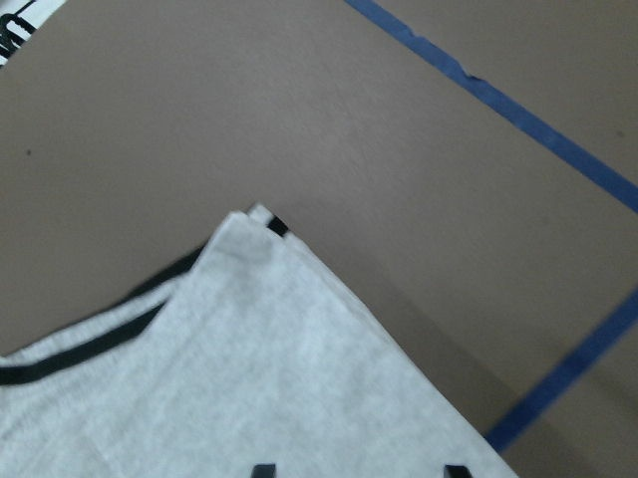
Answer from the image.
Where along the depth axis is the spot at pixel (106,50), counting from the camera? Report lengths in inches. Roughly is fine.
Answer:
I'd estimate 13 in.
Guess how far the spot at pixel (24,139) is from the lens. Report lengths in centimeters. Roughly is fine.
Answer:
Estimated at 32 cm.
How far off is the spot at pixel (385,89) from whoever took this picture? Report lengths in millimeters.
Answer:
Estimated at 258 mm.
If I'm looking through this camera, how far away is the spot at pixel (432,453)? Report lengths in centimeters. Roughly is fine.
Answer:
Depth: 20 cm.
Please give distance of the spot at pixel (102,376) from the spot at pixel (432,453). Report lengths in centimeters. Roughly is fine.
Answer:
18 cm
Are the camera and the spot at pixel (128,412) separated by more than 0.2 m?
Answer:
yes
